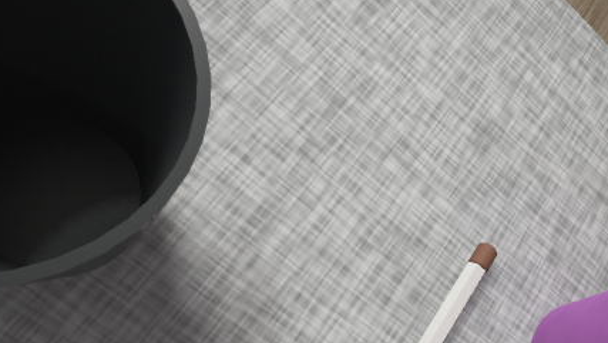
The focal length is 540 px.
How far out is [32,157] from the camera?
21.8cm

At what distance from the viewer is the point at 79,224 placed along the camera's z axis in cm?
21.5

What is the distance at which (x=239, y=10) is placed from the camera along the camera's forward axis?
0.26 metres

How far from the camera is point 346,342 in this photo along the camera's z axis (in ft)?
0.75

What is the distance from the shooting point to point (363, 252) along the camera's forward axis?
0.795ft

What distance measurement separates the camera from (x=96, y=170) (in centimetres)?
22.2

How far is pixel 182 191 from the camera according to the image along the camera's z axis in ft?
0.76

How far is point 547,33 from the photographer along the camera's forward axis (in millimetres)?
307

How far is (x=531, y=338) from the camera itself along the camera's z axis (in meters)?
0.25
